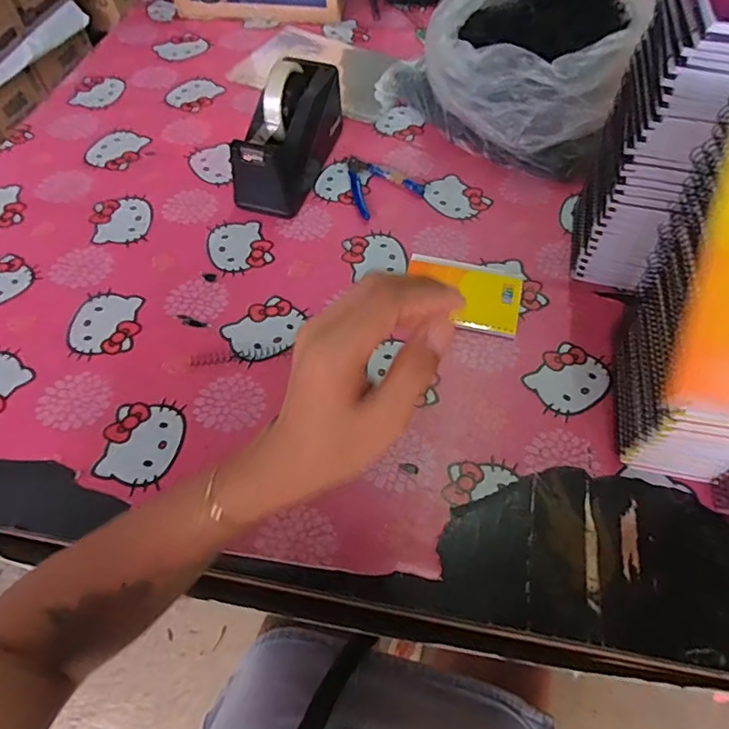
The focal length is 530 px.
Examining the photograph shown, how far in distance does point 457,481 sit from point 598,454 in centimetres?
13.8

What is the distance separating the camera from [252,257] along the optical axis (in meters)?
0.631

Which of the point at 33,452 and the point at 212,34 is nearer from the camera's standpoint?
the point at 33,452

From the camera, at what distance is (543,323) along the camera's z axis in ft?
1.855

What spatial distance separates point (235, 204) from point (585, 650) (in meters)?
0.603

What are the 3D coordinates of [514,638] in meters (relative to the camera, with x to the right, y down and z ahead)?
(0.119, 0.215, 0.414)

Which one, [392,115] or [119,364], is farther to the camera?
[392,115]

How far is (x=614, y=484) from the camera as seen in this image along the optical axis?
0.471 metres

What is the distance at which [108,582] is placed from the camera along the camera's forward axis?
12.65 inches

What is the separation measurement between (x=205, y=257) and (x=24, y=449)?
268mm

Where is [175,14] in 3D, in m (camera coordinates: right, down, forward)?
(-0.335, -0.628, 0.963)

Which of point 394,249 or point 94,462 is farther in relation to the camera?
point 394,249

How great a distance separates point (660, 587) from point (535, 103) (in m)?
0.553

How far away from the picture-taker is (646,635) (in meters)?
0.407

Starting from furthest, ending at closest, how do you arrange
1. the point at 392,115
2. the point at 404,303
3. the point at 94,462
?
1. the point at 392,115
2. the point at 94,462
3. the point at 404,303

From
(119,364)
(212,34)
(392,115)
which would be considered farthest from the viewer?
(212,34)

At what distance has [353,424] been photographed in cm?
27.0

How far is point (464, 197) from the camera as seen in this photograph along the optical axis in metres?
0.678

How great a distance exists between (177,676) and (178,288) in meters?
1.011

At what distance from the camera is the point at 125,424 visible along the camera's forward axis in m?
0.522

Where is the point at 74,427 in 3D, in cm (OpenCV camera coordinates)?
(-27.0, 5.8, 52.1)

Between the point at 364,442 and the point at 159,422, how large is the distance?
31.3 centimetres

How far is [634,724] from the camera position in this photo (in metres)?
1.099
